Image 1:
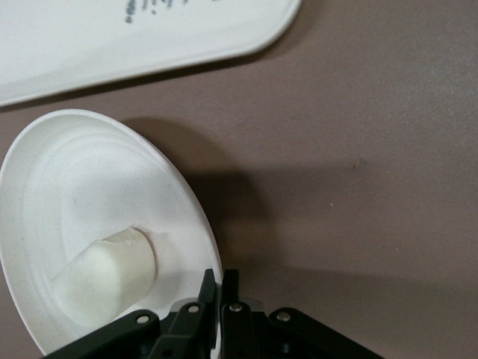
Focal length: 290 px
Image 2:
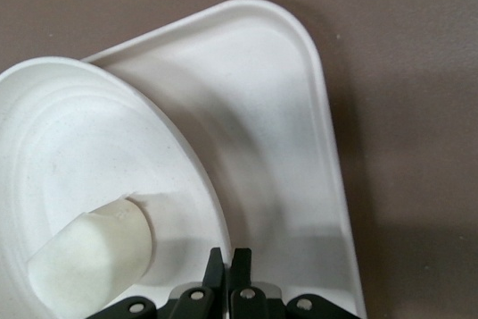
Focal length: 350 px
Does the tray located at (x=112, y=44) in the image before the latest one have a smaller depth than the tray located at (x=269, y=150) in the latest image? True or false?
False
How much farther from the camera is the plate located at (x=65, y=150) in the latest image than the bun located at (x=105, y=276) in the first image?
1.6 in
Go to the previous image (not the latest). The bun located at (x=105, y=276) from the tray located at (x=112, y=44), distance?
About 5.7 in
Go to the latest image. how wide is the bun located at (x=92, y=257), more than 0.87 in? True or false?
True
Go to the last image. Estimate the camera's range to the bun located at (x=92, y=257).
About 6.3 in
